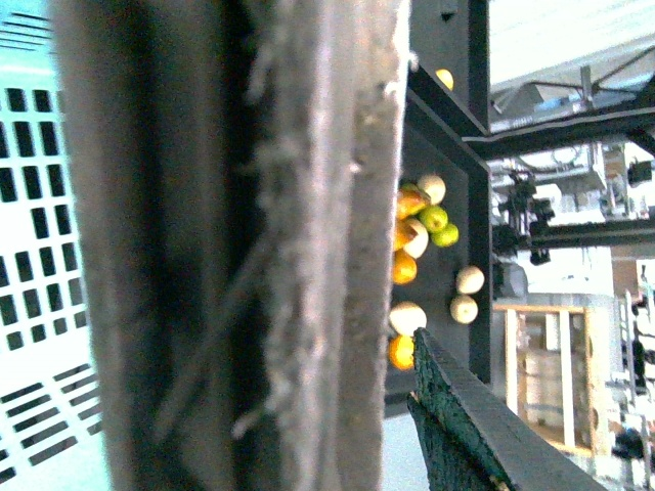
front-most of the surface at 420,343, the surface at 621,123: the surface at 420,343
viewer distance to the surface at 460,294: 109.7 cm
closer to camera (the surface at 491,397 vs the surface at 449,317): the surface at 491,397
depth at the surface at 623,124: 95.7 cm
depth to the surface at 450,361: 8.5 cm
